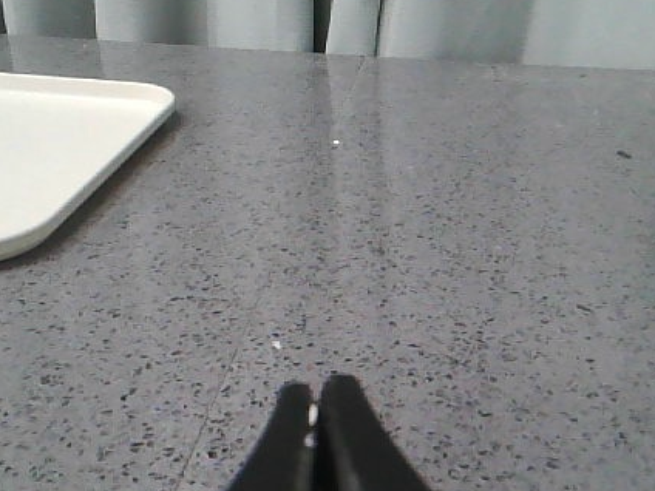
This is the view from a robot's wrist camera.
- Assess if the spot at (637,314) is at a larger distance from the camera than the spot at (339,402). Return a boolean.
- True
- How far is the spot at (339,402) away from the spot at (637,314)?
- Somewhere around 210 mm.
- Next: depth of the spot at (652,309) minus depth of the spot at (362,383).
- Around 42 mm, I think.
- Quick check: how far is the spot at (376,206) from the spot at (362,383)?
- Close to 131 mm.
- Is the spot at (303,431) nearer the camera than the spot at (376,206), or is it the reverse?
- The spot at (303,431) is closer to the camera.
- How far from the camera would you say the spot at (527,460) is?
- Looks like 215 mm.
